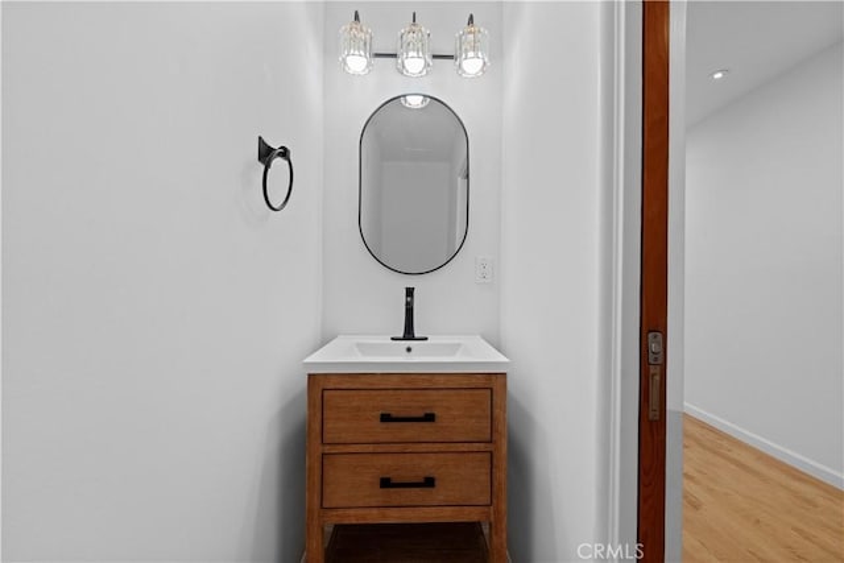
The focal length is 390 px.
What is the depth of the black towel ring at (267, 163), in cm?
109.0
